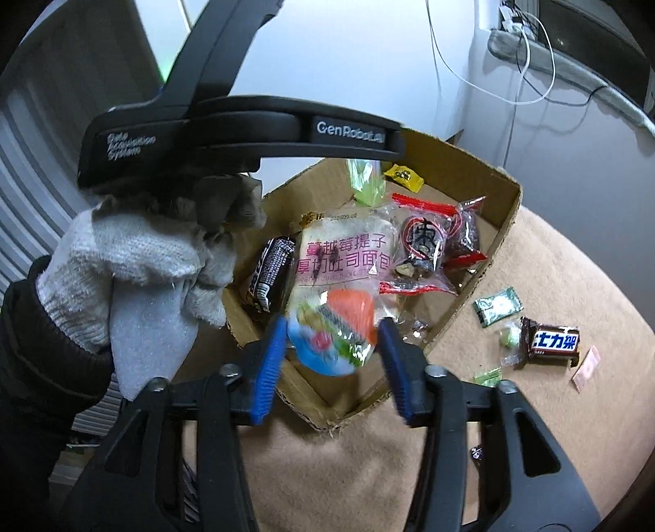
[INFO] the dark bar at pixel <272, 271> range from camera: 19.8 cm.
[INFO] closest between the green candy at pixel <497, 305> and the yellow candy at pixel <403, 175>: The green candy.
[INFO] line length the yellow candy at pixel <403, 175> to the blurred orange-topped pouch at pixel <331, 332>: 22.5 cm.
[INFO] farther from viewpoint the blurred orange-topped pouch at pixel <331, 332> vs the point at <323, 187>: The point at <323, 187>.
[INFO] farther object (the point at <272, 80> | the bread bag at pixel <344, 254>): The point at <272, 80>.
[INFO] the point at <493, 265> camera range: 20.8 cm.
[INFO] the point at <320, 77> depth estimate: 24.9 cm.
